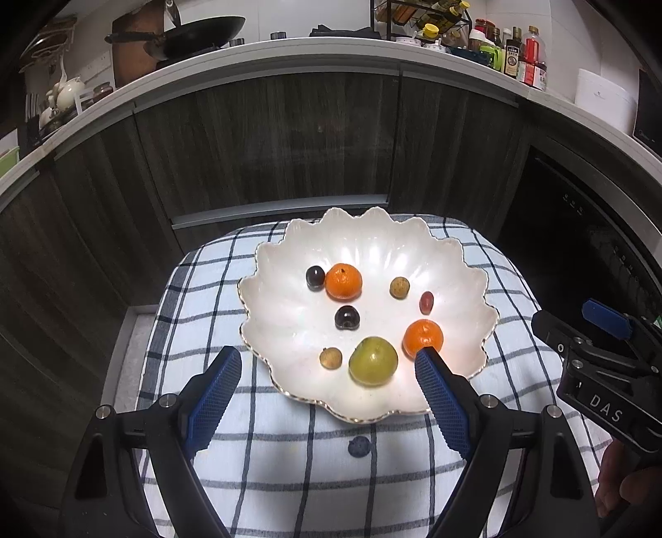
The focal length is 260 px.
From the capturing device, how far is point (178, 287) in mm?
341

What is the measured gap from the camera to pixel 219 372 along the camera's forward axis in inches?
3.38

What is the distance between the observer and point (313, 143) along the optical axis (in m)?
0.50

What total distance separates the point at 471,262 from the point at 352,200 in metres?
0.34

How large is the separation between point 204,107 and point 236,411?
21.66 inches

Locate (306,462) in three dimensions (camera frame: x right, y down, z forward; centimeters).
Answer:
(-2.0, 17.2, 19.8)

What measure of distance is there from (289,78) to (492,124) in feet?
1.66

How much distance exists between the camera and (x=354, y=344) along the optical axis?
0.28 metres

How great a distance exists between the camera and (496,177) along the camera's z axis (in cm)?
58.1

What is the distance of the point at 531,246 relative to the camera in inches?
21.65

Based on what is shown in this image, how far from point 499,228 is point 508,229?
0.04m

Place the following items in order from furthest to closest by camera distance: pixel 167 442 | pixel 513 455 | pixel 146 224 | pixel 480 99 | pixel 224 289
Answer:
pixel 146 224
pixel 480 99
pixel 224 289
pixel 513 455
pixel 167 442

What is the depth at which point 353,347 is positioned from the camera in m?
0.28

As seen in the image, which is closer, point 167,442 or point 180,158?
point 167,442

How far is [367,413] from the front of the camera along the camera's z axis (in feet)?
0.62

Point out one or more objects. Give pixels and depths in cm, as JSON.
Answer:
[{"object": "green fruit", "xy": [372, 360], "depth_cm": 22.3}, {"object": "blueberry", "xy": [358, 446], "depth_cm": 19.9}, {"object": "checked cloth", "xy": [265, 464], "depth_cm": 19.4}, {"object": "scalloped white bowl", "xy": [290, 244], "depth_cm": 33.2}]

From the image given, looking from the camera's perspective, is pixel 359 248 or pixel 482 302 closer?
pixel 482 302

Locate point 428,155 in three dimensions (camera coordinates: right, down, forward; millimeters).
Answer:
(246, -310, 535)
